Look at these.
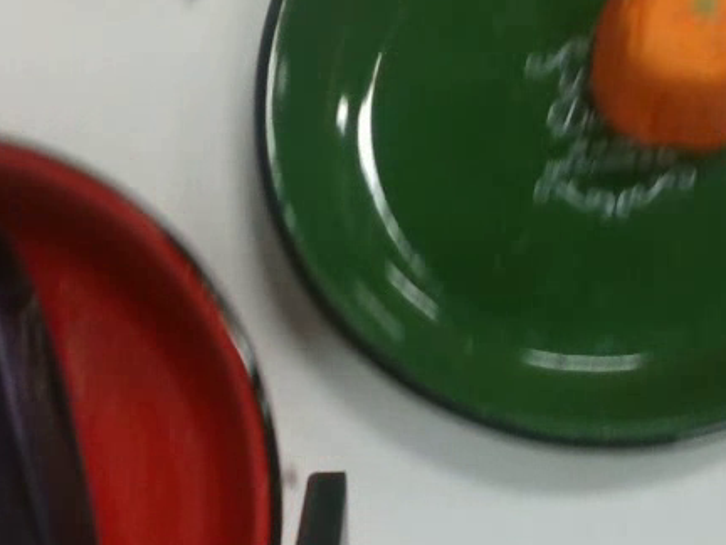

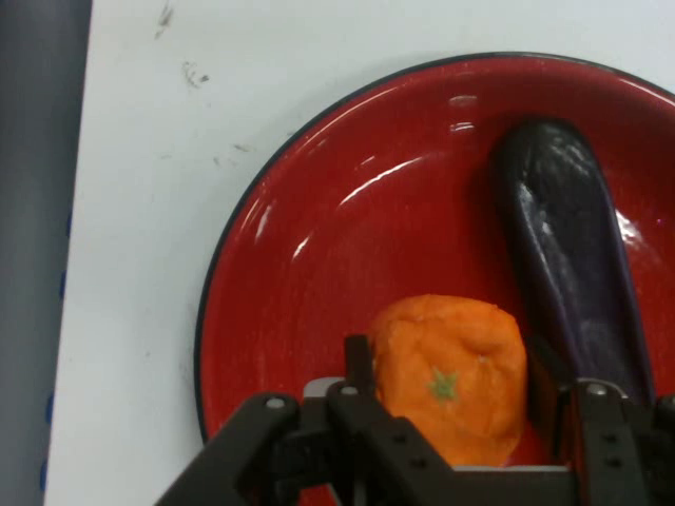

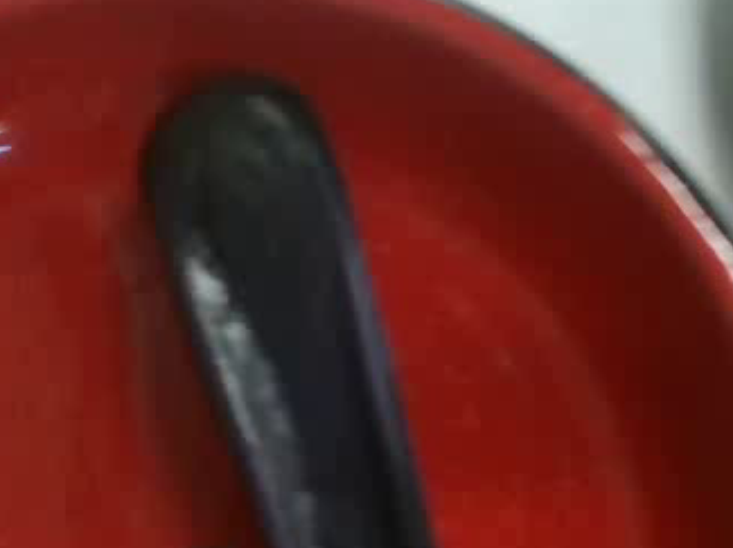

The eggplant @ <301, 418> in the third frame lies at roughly 247 mm from the camera.
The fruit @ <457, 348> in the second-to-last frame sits 168 mm from the camera.
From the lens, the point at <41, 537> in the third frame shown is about 280 mm away.
